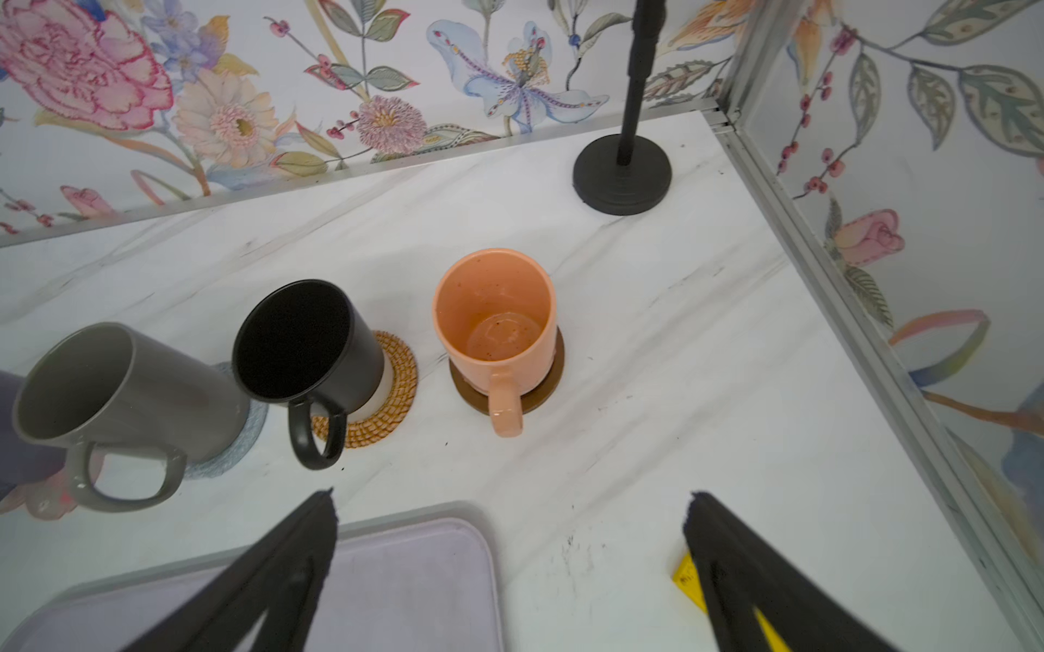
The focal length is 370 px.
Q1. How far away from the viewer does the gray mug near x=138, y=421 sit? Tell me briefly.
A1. Roughly 0.260 metres.

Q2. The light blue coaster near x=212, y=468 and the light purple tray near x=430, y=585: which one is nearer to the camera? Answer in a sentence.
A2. The light purple tray is nearer.

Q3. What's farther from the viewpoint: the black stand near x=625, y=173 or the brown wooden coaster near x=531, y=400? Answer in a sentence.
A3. The black stand lies farther out.

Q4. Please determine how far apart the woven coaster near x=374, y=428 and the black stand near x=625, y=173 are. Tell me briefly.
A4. ~0.365 metres

